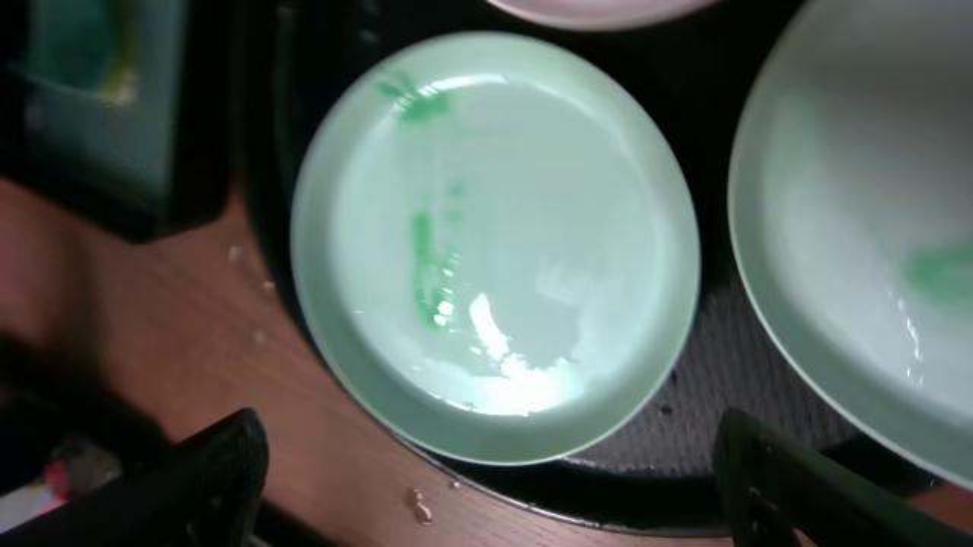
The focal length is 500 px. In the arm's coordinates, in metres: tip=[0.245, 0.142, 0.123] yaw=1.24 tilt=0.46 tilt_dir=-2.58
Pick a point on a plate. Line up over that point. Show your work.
Plate: pixel (494, 240)
Where the gripper would land: (591, 310)
Error right in the picture ≈ -0.045 m
Error up in the picture ≈ 0.029 m
Picture right, in the arm's axes = (cos(yaw), sin(yaw)) = (cos(1.24), sin(1.24)) = (0.325, 0.946)
Picture up, in the arm's axes = (-sin(yaw), cos(yaw)) = (-0.946, 0.325)
Move = error right · picture right + error up · picture up = -0.045 · (0.325, 0.946) + 0.029 · (-0.946, 0.325) = (-0.042, -0.033) m
New position = tip + move = (0.245, 0.142) + (-0.042, -0.033) = (0.203, 0.109) m
Length of the move = √((-0.042)² + (-0.033)²) = 0.053 m
Lined up to begin with (within 0.02 m)? 0.053 ≥ 0.02, so no
